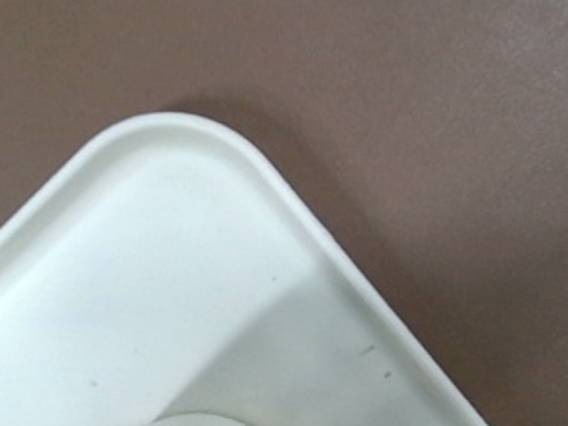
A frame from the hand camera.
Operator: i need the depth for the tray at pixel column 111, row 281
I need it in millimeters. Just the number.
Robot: 197
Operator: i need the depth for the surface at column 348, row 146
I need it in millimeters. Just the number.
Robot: 187
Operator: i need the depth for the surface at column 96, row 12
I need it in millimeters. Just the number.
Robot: 200
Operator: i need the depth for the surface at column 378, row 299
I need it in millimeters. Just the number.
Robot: 179
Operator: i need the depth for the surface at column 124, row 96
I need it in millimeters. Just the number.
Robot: 199
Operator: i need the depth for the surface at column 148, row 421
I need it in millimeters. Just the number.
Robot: 197
